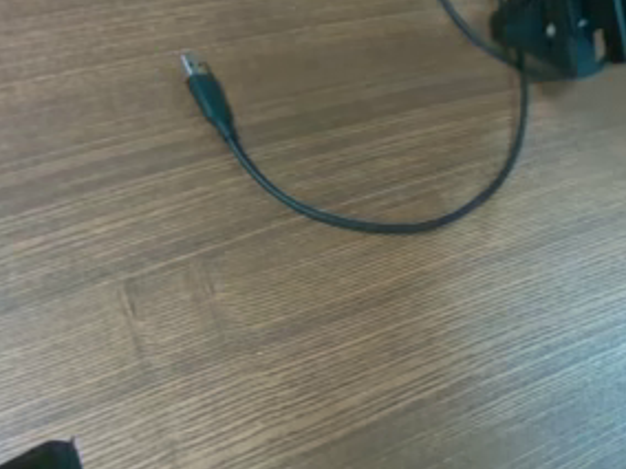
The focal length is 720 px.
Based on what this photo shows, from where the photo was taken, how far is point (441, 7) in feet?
1.46

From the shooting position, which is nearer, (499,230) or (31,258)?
(31,258)

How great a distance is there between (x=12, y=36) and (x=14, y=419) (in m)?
0.19

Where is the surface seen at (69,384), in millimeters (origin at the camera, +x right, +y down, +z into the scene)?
(-102, 64, 327)

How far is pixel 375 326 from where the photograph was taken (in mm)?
362

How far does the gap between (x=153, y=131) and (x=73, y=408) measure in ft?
0.45

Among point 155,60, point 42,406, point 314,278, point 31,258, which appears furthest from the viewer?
point 155,60

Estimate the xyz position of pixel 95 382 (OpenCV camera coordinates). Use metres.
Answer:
(-0.092, 0.064, 0.329)

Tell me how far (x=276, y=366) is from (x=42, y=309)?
0.343 feet

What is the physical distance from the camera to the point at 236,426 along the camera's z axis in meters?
0.33

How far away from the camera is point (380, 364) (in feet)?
1.17

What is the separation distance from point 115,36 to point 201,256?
128 millimetres

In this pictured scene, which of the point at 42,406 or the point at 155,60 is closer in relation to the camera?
the point at 42,406

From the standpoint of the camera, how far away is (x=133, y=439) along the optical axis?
1.062 ft

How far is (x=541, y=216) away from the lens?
406 mm

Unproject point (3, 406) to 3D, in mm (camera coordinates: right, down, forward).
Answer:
(-125, 71, 320)

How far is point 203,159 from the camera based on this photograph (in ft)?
1.24

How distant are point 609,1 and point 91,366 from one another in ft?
0.97

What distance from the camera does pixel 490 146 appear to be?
16.37 inches

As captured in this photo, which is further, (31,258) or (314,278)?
(314,278)

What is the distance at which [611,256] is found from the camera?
1.332 feet

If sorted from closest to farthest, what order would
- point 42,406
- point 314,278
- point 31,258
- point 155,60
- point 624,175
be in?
1. point 42,406
2. point 31,258
3. point 314,278
4. point 155,60
5. point 624,175

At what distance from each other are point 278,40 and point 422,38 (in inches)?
3.49
